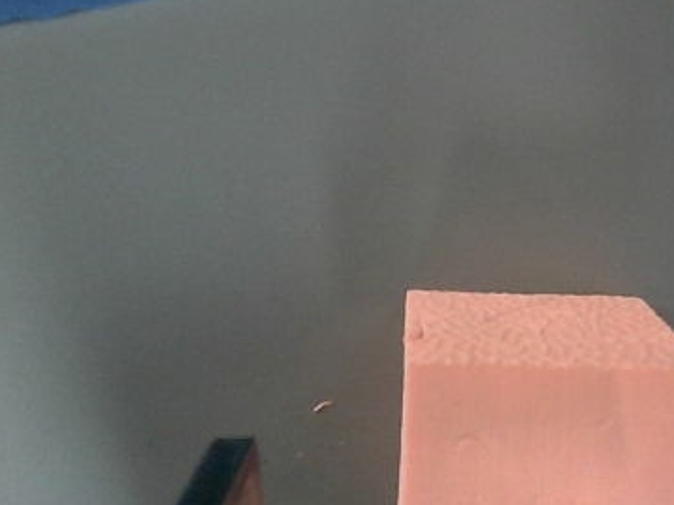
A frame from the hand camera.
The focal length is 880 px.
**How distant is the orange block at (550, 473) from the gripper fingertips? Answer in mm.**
9 mm

